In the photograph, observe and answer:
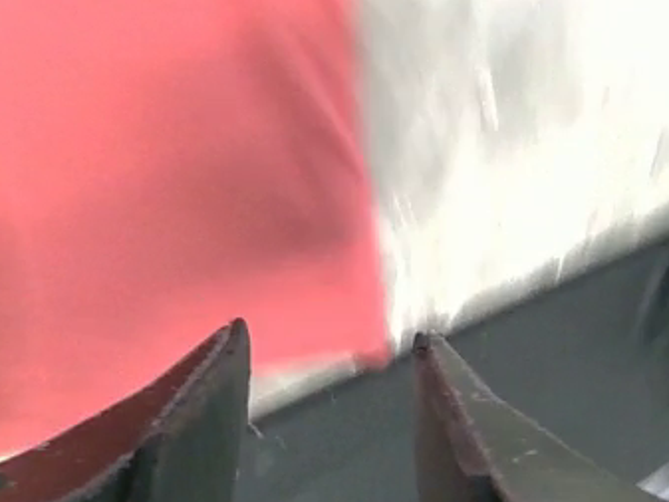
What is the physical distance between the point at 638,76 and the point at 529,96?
54 mm

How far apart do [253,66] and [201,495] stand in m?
0.156

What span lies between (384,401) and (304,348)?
0.040 m

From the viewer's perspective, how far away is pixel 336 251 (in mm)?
263

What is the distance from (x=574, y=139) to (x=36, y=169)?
7.53 inches

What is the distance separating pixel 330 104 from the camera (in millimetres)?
249

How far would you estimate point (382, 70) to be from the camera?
0.832ft

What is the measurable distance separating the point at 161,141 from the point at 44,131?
32 millimetres

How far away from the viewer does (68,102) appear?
0.217m

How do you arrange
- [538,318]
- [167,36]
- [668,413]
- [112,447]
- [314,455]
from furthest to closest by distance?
1. [668,413]
2. [538,318]
3. [314,455]
4. [167,36]
5. [112,447]

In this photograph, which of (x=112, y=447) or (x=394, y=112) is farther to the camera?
(x=394, y=112)

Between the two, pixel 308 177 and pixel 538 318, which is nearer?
pixel 308 177

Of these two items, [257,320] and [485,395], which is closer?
[485,395]

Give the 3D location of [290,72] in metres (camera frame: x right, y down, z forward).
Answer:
(-0.013, -0.055, 0.241)

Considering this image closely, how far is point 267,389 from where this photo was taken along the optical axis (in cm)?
26.5

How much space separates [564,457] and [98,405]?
18.5 centimetres

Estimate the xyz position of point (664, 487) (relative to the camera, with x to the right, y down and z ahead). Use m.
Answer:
(0.158, 0.113, 0.364)

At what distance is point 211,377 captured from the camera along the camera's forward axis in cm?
11.5

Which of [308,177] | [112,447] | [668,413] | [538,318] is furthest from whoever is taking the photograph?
[668,413]

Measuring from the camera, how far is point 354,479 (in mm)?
286

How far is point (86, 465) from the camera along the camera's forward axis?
8.2 centimetres

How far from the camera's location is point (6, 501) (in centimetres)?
6.8

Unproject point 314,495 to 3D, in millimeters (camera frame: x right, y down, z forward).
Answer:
(-7, 88, 280)
